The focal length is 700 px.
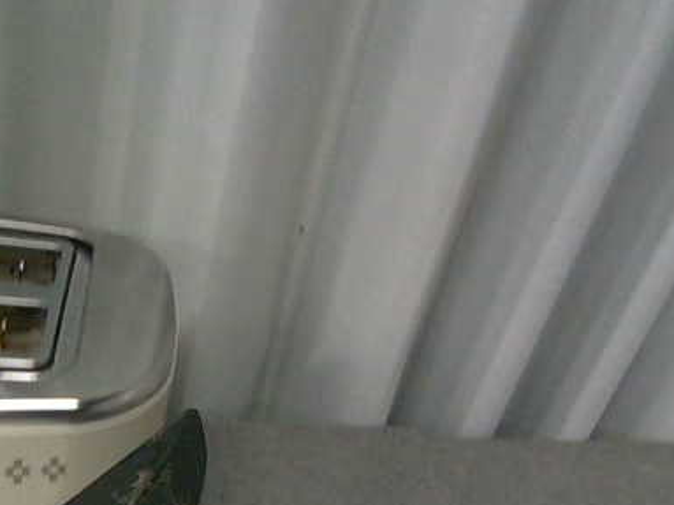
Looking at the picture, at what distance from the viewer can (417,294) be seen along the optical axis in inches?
21.06

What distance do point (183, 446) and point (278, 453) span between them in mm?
491

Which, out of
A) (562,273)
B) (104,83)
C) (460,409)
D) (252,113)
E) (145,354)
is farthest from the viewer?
(460,409)

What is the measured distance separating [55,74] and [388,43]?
0.708ft

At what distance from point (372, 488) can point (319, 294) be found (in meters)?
0.161

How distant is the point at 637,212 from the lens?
0.562 metres

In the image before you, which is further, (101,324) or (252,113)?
(252,113)

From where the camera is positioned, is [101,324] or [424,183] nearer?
[101,324]

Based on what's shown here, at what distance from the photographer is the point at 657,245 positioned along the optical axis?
1.793ft

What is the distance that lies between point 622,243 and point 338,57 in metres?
0.285

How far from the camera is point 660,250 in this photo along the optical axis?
1.793 ft

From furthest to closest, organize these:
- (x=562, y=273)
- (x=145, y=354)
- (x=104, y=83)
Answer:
(x=562, y=273), (x=104, y=83), (x=145, y=354)

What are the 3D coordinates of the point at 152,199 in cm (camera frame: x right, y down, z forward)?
(-13.2, -3.8, 52.6)

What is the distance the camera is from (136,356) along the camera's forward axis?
337mm

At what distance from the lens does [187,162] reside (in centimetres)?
49.6

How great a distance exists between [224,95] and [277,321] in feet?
0.701

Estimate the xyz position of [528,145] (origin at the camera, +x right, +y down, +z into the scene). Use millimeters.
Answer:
(150, -84, 538)

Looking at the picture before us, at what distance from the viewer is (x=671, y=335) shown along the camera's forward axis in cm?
63.3

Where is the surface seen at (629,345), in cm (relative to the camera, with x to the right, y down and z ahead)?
(25.9, 8.3, 59.4)

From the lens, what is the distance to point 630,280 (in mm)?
573

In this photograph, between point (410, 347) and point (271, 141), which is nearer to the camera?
point (271, 141)

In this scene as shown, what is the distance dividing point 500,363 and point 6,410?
1.349 feet

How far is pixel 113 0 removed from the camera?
0.471 metres
